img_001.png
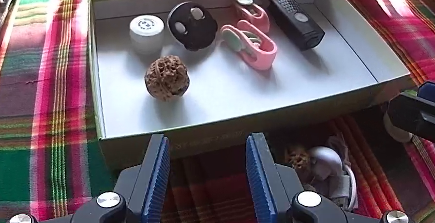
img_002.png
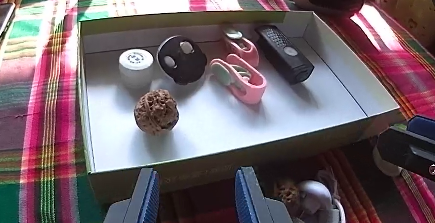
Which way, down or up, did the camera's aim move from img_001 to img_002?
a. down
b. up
b.

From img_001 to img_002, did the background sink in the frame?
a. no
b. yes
b.

